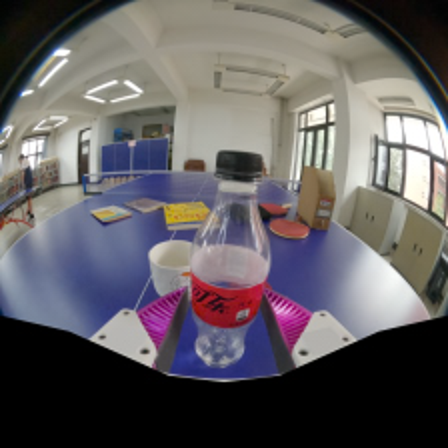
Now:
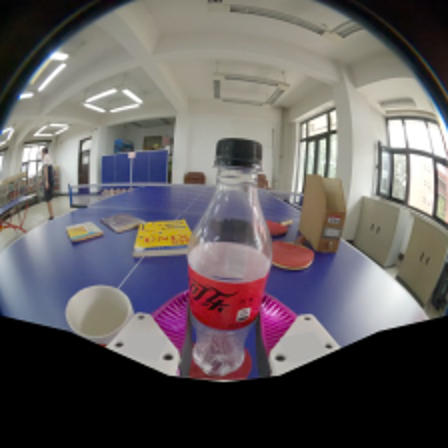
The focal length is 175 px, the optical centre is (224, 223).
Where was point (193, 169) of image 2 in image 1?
[193, 156]
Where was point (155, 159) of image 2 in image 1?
[155, 147]
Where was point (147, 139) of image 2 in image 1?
[145, 127]
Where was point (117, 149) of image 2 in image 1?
[116, 138]
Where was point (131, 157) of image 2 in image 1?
[131, 145]
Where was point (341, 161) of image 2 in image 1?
[337, 151]
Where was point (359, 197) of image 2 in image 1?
[354, 186]
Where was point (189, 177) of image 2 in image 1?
[189, 164]
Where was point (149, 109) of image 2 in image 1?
[149, 98]
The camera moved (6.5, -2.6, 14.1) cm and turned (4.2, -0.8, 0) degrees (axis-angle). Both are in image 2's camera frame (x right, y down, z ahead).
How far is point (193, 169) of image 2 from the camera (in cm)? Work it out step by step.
Match in image 1: (193, 156)
Lens distortion: small
Without the rotation = (193, 156) rotated by (-4.2, 0.8, 0) degrees = (196, 170)
Parallax in x = 196 - 193 = 3 px, too small to triangulate
Depth by eye ~ 589.8 cm
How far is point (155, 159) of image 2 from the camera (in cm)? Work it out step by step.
Match in image 1: (155, 147)
Lens distortion: too large to triangulate
Depth by eye ~ 551.3 cm
